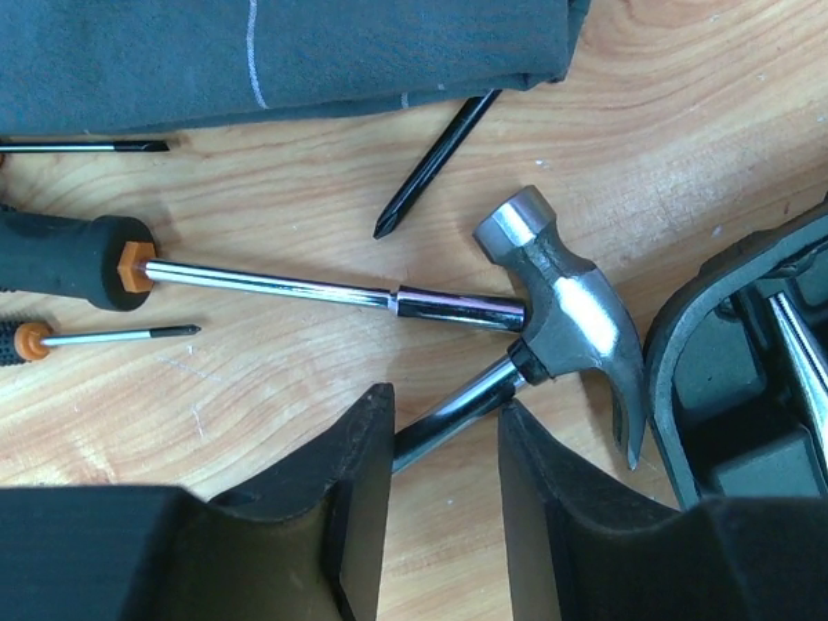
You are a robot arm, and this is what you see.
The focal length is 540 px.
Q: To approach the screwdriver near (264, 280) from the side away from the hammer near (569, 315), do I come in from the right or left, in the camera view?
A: left
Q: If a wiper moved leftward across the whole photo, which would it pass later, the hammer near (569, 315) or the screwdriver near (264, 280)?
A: the screwdriver
